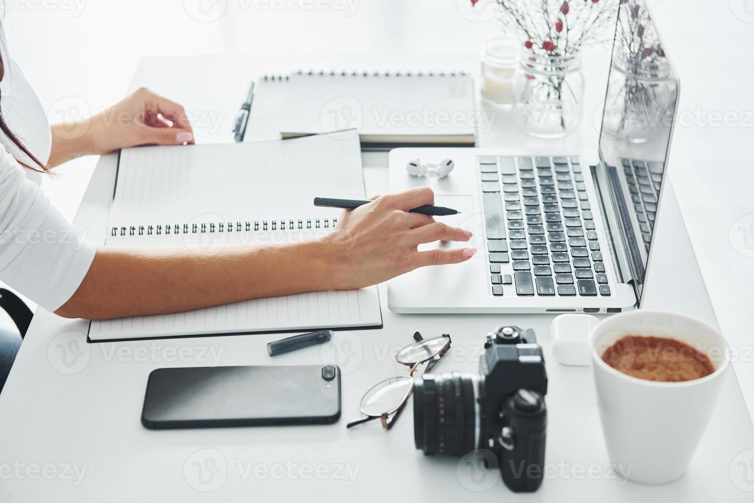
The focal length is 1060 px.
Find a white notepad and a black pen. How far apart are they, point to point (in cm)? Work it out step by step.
White notepad: at (238, 216), depth ≈ 104.2 cm
Black pen: at (359, 202), depth ≈ 100.6 cm
Offset across the image ≈ 12.1 cm
Depth offset = 104.2 − 100.6 = 3.6 cm
Distance = √(offset across the image² + depth offset²) = √(12.1² + 3.6²) = 12.6 cm
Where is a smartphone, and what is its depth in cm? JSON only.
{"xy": [241, 397], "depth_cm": 83.4}
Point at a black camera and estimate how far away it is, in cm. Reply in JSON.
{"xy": [489, 408], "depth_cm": 75.1}
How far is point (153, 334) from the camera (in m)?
0.905
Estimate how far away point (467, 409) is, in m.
0.758
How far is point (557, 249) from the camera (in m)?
0.972
